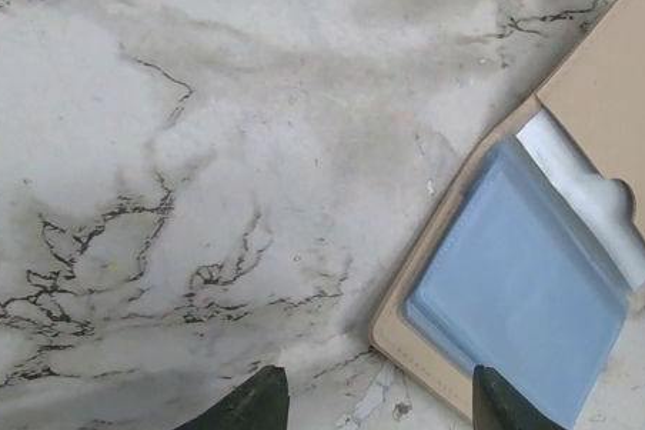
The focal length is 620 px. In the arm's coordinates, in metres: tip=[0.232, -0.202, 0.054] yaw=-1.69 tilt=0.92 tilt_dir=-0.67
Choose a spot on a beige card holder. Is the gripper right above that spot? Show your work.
Beige card holder: at (631, 97)
Going straight down, the gripper lands at: (302, 350)
Gap right in the image ≈ 0.114 m
Gap up in the image ≈ 0.081 m
Image right, in the arm's axes = (cos(yaw), sin(yaw)) = (cos(-1.69), sin(-1.69)) = (-0.119, -0.993)
Image up, in the arm's axes = (-sin(yaw), cos(yaw)) = (0.993, -0.119)
Move = gap right * image right + gap up * image up = 0.114 * (-0.119, -0.993) + 0.081 * (0.993, -0.119) = (0.067, -0.123) m
Goal = tip + move = (0.232, -0.202) + (0.067, -0.123) = (0.299, -0.325) m
Length of the move = sqrt(0.067^2 + (-0.123)^2) = 0.140 m
Lined up (within 0.02 m)? 0.140 >= 0.02, so no
